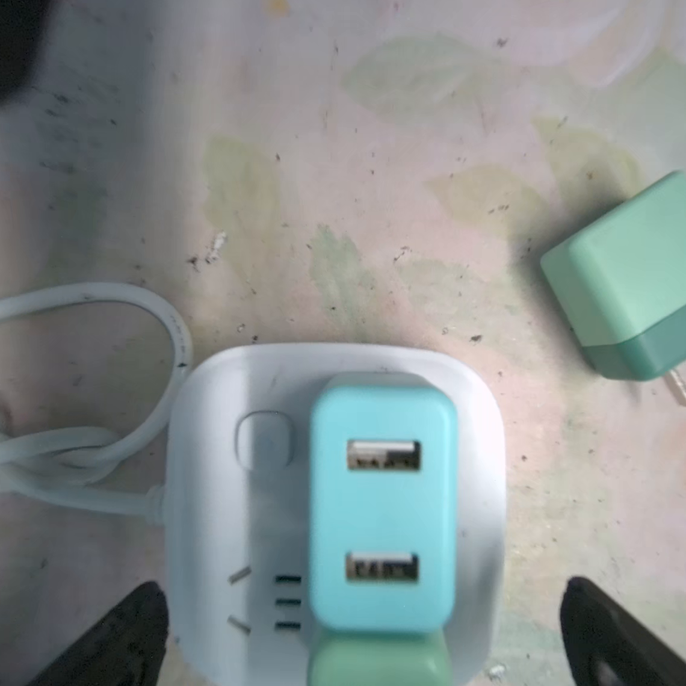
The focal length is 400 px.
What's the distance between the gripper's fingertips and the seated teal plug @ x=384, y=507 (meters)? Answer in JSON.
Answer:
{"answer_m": 0.039}
